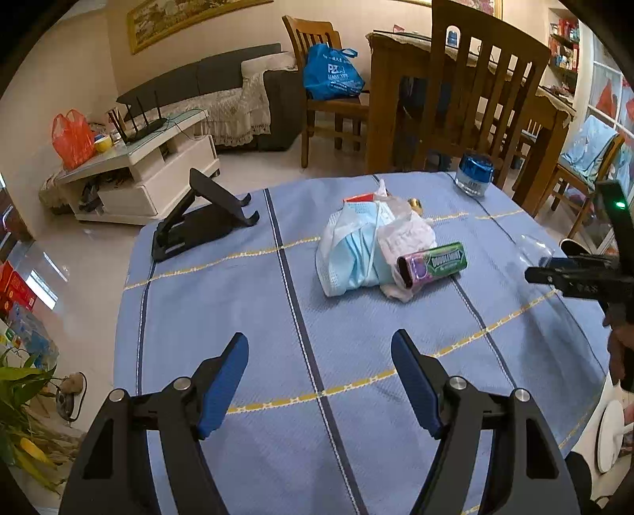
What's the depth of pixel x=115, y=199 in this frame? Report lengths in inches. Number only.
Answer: 35.5
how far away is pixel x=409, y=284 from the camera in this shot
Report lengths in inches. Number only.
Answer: 8.2
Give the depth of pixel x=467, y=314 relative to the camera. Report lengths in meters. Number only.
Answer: 0.203
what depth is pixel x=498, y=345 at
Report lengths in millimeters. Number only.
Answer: 178
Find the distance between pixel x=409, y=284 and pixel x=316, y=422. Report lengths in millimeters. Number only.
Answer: 140
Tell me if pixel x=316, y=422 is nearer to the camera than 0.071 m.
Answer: No.
